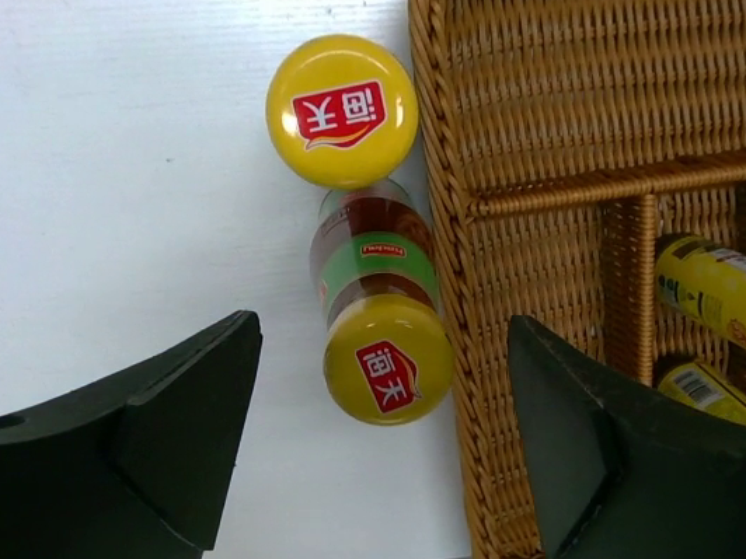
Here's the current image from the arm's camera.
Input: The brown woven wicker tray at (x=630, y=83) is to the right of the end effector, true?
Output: Yep.
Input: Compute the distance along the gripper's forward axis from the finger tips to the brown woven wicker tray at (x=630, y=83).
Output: Approximately 18.6 cm.
